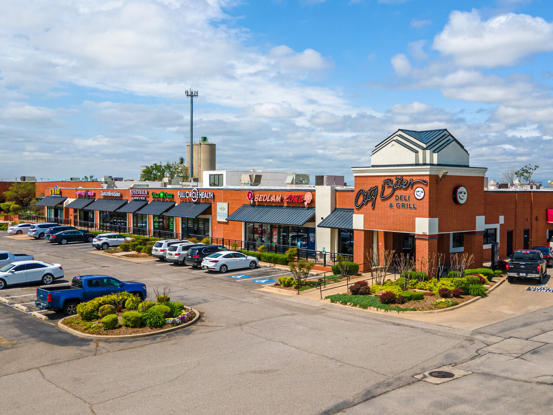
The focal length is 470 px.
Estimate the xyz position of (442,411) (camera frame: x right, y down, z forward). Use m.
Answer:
(3.80, 4.67, 10.85)

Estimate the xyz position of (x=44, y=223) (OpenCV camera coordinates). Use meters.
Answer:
(-28.62, 1.93, 58.69)

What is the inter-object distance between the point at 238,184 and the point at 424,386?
45.9 m

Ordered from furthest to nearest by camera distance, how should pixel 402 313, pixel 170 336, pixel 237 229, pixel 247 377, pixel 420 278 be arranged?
pixel 237 229 > pixel 420 278 > pixel 402 313 > pixel 170 336 > pixel 247 377

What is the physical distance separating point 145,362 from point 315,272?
65.0 feet

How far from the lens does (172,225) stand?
175 ft

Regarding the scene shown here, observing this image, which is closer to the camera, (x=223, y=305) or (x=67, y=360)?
(x=67, y=360)

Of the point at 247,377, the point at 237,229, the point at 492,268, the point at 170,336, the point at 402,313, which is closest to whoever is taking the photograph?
the point at 247,377

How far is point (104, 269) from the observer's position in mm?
34631

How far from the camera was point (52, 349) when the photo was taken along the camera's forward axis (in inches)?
632

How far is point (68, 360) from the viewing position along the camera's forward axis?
14950mm

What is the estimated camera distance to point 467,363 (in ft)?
47.0

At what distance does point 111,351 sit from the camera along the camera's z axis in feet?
52.3

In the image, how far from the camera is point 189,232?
51.2 m

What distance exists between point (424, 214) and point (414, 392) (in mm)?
16984

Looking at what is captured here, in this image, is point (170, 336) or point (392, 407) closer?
point (392, 407)

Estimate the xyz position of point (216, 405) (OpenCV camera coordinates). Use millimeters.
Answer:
(-1422, 4686, 11226)

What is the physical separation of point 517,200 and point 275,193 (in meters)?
19.5

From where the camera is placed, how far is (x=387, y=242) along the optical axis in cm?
3221

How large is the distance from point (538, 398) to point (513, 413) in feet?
4.49

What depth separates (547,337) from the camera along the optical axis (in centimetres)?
1695

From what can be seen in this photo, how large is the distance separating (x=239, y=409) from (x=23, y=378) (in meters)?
6.60
